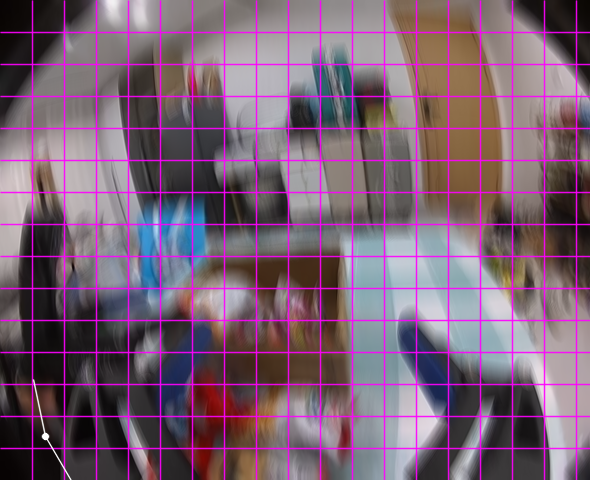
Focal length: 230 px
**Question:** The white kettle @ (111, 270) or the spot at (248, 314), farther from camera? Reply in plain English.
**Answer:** The white kettle @ (111, 270).

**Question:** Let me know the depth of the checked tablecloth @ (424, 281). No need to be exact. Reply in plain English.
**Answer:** Close to 38 centimeters.

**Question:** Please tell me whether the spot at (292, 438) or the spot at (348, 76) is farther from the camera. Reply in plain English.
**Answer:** The spot at (348, 76) is farther.

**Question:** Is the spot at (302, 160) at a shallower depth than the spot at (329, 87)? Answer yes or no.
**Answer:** No

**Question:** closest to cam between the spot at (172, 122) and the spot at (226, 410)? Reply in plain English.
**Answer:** The spot at (226, 410) is nearer the lens.

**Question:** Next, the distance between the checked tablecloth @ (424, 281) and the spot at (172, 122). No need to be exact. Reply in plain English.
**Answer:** ~277 centimeters

